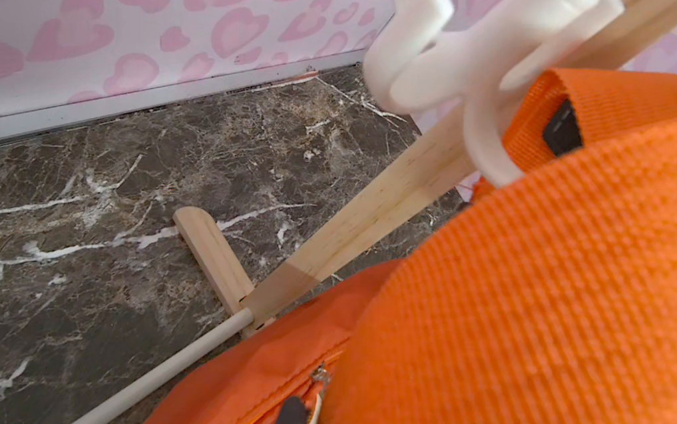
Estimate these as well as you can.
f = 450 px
Input: I'd like the distance from the camera to the spot at (29, 131). No need to be exact. Say it as you would aloud.
Output: thirty-nine centimetres
Input: By what amount is the spot at (281, 123) deeper than the spot at (194, 333)? No need to be exact. Say it as you would aloud.
Output: fourteen centimetres
Input: From this vantage point, how far off is the spot at (190, 290)? No need to be exact. Say it as you would aloud.
Output: forty-one centimetres
Input: Report the depth value at the spot at (40, 195). No need to be exact. Say it as you would aloud.
Output: thirty-seven centimetres
Input: How far is the spot at (53, 219) from me, looking through this camera? No need to be exact. Say it as you would aloud.
Output: thirty-seven centimetres
